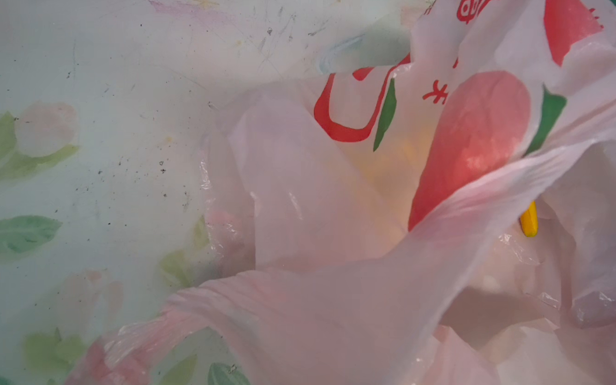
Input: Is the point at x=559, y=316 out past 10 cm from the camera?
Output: Yes
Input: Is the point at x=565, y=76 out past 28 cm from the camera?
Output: No
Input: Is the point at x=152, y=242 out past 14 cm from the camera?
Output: Yes
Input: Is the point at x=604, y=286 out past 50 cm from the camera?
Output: No
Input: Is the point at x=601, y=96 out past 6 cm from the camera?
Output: Yes
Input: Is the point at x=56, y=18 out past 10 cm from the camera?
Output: Yes
